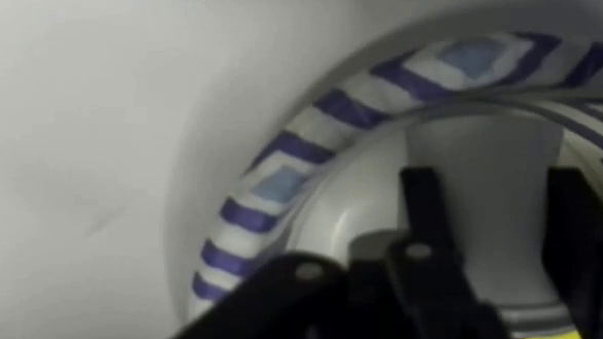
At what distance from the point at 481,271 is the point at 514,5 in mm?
77

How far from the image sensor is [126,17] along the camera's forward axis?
185 mm

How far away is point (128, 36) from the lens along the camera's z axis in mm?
187

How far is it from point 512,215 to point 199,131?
0.083 m

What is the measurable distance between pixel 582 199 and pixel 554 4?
68mm

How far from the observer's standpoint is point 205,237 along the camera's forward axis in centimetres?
20.7

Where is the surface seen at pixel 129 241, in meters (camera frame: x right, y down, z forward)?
(-0.045, 0.019, 0.206)

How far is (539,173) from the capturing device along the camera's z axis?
16.1cm

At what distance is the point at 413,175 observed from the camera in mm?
158

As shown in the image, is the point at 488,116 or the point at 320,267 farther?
the point at 488,116

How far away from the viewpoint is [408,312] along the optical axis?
0.103 meters

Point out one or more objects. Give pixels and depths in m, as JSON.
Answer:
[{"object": "grey coffee pod", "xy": [500, 239], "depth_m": 0.154}, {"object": "patterned bowl", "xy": [294, 150], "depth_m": 0.172}]

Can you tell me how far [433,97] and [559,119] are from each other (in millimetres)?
36

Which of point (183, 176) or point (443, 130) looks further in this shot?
point (183, 176)

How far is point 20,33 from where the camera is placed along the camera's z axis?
0.184 meters

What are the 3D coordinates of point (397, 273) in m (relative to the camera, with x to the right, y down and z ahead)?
(0.015, 0.016, 0.120)

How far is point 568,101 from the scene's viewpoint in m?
0.169

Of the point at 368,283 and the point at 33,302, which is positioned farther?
the point at 33,302
